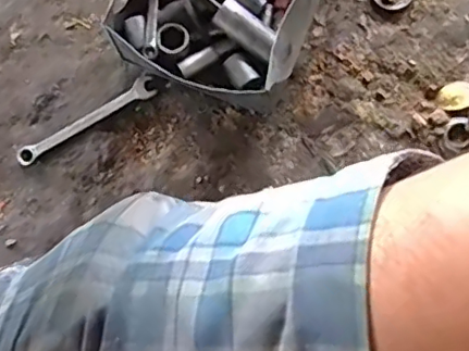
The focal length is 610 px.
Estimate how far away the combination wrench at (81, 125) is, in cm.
73.2
